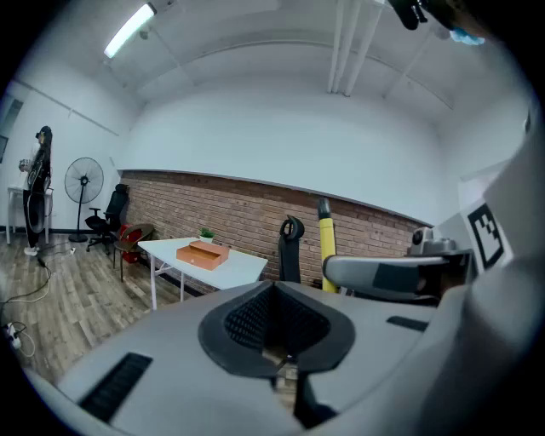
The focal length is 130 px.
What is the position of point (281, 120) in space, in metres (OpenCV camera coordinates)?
(0.094, -1.032, 1.183)

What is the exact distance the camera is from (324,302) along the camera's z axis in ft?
0.218

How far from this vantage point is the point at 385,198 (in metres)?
1.023

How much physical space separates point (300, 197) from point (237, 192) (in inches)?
25.67

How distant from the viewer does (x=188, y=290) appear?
1318mm

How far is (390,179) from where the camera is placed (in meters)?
1.023

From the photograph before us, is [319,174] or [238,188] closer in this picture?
[319,174]

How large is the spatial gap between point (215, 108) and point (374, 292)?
208.7 cm

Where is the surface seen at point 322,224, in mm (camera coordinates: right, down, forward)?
(51, 8, 128)

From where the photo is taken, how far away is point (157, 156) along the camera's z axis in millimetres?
1366

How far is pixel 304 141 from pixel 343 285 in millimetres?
1341

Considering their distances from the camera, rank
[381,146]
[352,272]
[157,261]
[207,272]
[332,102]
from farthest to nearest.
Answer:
[157,261]
[332,102]
[381,146]
[207,272]
[352,272]

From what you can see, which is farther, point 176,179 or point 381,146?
point 176,179

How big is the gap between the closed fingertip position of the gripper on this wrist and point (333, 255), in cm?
5.3

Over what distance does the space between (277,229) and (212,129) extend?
4.585ft

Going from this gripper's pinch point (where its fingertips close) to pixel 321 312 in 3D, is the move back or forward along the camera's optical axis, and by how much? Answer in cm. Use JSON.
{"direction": "back", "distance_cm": 5.2}

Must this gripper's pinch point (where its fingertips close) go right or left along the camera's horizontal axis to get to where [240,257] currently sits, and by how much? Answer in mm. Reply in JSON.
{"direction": "left", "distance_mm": 263}

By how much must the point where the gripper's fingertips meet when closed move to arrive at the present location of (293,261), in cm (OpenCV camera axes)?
(14.4, 27.5, 79.6)

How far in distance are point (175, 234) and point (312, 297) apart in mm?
1806

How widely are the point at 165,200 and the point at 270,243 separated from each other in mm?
1518

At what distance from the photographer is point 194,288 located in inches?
51.76

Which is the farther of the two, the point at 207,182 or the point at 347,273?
the point at 207,182

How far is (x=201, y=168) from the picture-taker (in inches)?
49.17

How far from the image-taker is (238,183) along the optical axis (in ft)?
4.340

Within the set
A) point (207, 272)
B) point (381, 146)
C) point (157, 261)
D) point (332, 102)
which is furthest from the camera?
point (157, 261)

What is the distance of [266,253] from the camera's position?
1.238m

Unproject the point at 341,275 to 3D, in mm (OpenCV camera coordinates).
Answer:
(60, 50, 98)
